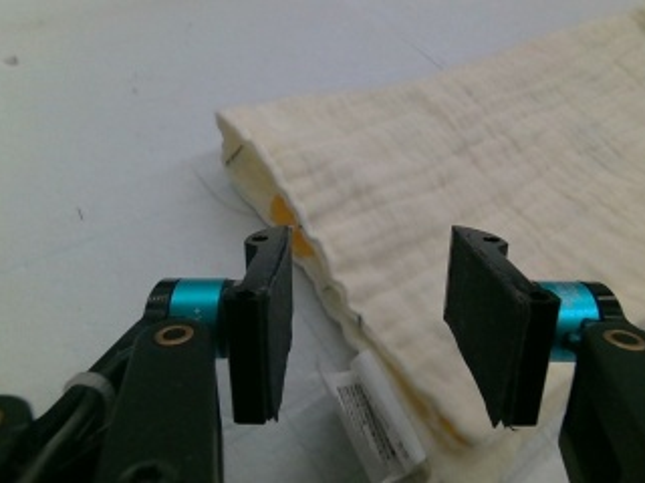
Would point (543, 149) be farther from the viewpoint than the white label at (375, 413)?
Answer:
yes
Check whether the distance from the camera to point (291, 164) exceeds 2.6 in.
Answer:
yes
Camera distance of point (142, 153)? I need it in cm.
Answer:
17.0 cm
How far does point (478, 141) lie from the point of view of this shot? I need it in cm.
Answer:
19.7 cm
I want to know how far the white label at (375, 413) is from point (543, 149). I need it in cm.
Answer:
14.7 cm
